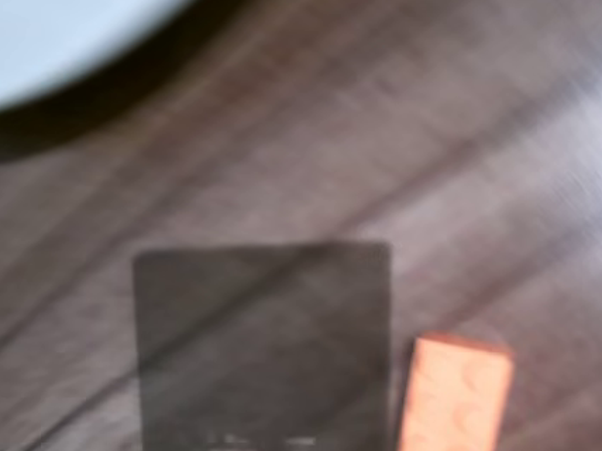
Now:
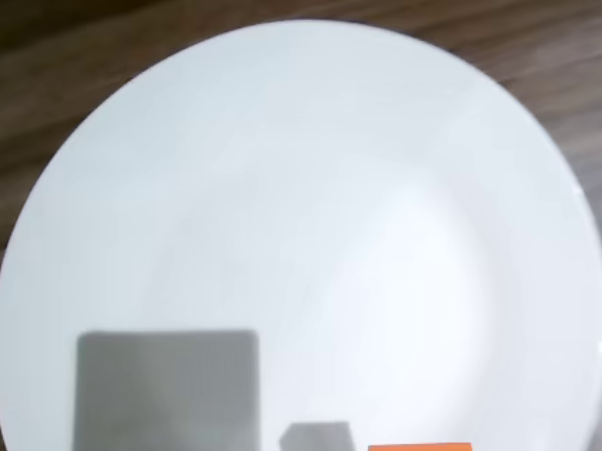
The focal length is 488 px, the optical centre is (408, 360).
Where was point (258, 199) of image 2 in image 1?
out of view
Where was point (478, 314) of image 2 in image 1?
out of view
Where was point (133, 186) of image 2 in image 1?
out of view
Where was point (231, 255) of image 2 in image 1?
out of view
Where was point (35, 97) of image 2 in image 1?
out of view
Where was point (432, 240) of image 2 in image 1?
out of view
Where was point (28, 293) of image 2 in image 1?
out of view
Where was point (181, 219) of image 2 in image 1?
out of view
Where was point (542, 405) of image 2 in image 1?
out of view
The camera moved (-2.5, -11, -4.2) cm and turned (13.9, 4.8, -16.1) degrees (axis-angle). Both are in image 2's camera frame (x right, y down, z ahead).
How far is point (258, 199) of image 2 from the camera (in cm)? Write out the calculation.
Match in image 1: out of view, so can't triangulate
Depth by eye ≈ 17.7 cm
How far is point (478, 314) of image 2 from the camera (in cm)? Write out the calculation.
Match in image 1: out of view, so can't triangulate
Depth by eye ≈ 16.1 cm
